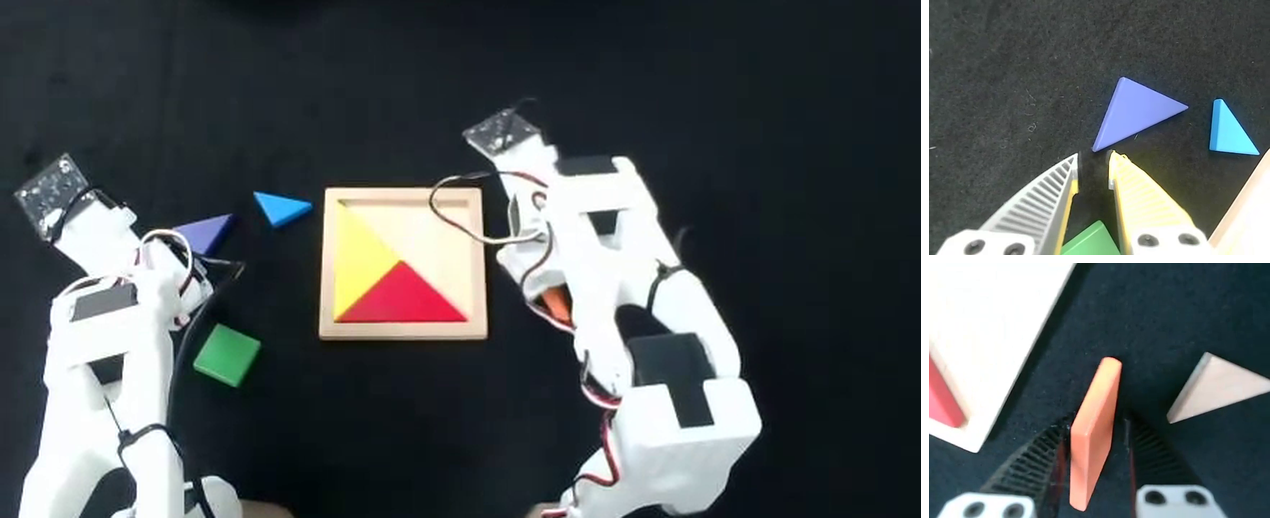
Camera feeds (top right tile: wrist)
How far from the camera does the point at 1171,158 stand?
160 mm

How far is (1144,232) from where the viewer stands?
0.077 m

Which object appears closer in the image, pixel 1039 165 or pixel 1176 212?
pixel 1176 212

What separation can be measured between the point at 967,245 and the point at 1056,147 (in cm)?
8.1

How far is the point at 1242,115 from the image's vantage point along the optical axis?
0.557 ft

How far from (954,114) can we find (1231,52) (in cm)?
18.2

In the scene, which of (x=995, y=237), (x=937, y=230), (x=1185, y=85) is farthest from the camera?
(x=1185, y=85)

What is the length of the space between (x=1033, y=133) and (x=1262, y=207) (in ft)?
0.530

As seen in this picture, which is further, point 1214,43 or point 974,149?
point 1214,43

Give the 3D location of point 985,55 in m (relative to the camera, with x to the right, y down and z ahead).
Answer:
(-0.062, -0.040, 0.139)

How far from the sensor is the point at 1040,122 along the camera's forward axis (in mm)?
144

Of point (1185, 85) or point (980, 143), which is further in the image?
point (1185, 85)

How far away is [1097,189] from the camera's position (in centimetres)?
15.1

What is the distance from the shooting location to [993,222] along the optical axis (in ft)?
0.269

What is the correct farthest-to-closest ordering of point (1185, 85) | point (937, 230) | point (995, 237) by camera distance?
point (1185, 85) > point (937, 230) > point (995, 237)

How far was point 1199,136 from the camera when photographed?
16.4 cm

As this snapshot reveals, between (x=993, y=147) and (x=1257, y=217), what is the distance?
0.587ft

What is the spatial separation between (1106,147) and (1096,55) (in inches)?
2.29

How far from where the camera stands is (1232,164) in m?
0.168

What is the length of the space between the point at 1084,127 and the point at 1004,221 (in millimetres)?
78

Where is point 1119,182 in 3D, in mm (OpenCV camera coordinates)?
(12, 27, 113)

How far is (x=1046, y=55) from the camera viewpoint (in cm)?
14.5

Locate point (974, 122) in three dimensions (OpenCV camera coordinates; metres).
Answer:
(-0.068, -0.001, 0.138)
